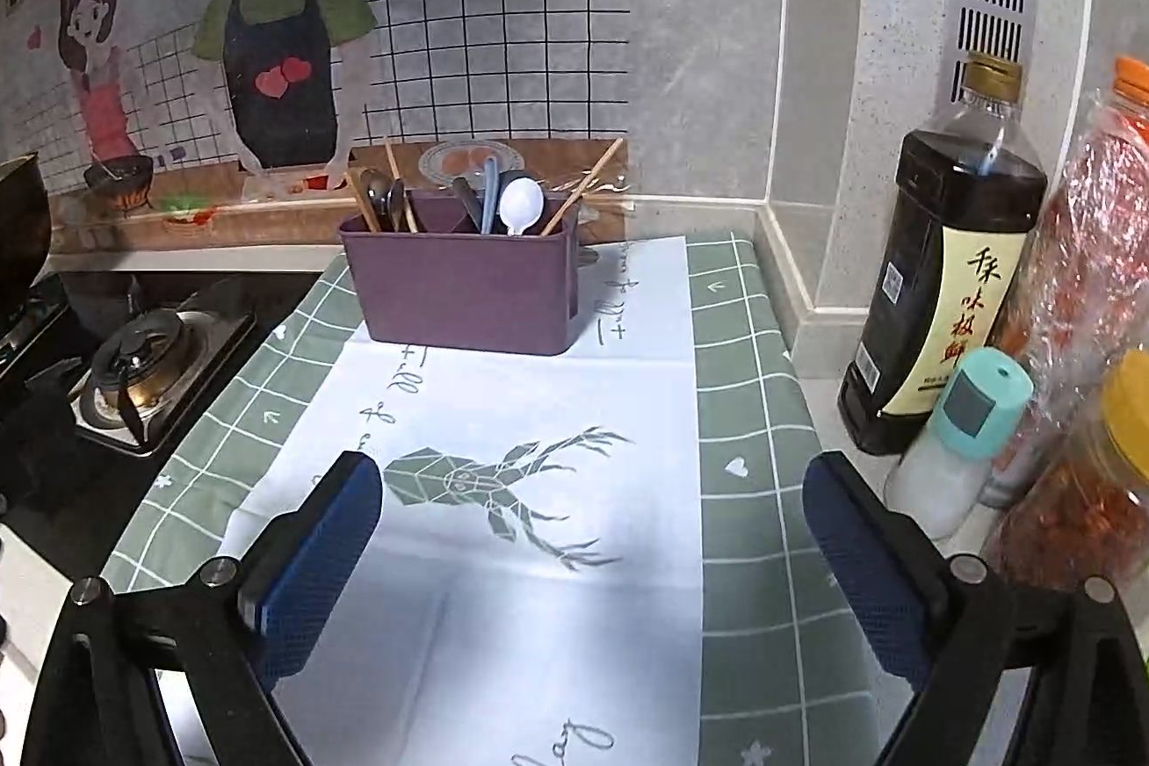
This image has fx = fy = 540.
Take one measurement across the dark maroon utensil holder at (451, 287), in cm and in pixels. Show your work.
True size ≈ 12.5 cm
Edge pixels: (456, 347), (460, 201)
Size in the image = √((460 − 456)² + (347 − 201)²) = 146 px
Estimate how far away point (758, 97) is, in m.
0.49
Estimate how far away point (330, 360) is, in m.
0.43
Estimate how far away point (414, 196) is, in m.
0.46
